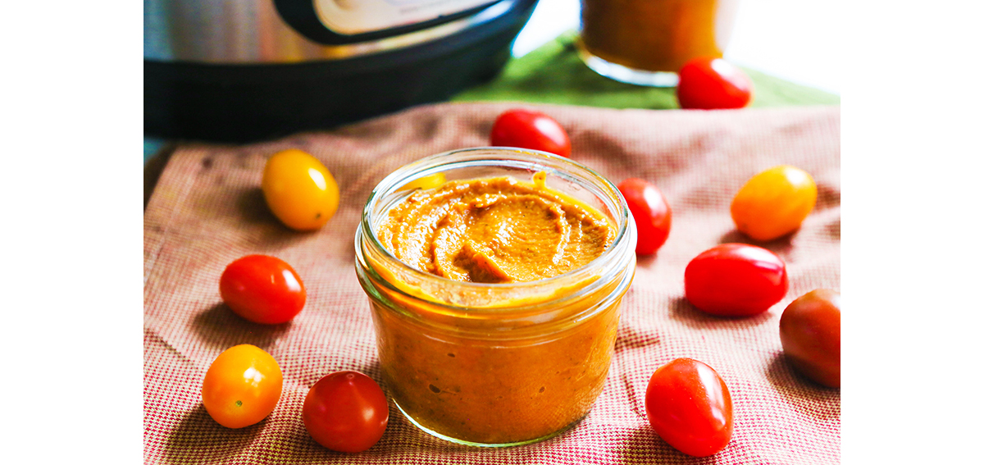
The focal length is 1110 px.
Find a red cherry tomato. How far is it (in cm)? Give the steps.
Pixel: (735, 280)
Endpoints: (684, 282), (788, 278)
Size in pixels = √((788 - 684)² + (282 - 278)²) = 104 px
Actual size ≈ 3.2 cm
Distance = focal length · actual size / size in pixels = 1110 · 3.2 / 104 = 34.2 cm
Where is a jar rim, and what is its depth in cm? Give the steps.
Pixel: (503, 161)
Endpoints: (365, 204), (630, 214)
Size in pixels = √((630 - 365)² + (214 - 204)²) = 265 px
Actual size ≈ 7.8 cm
Distance = focal length · actual size / size in pixels = 1110 · 7.8 / 265 = 32.7 cm
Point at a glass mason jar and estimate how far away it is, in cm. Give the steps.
Pixel: (494, 325)
Endpoints: (476, 444), (517, 151)
Size in pixels = √((517 - 476)² + (444 - 151)²) = 296 px
Actual size ≈ 7.8 cm
Distance = focal length · actual size / size in pixels = 1110 · 7.8 / 296 = 29.2 cm
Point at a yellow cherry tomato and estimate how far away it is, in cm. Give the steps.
Pixel: (773, 202)
Endpoints: (735, 225), (812, 180)
Size in pixels = √((812 - 735)² + (225 - 180)²) = 89 px
Actual size ≈ 3.0 cm
Distance = focal length · actual size / size in pixels = 1110 · 3.0 / 89 = 37.4 cm
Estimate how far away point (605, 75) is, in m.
0.491
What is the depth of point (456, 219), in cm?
31.9
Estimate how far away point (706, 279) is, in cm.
34.3
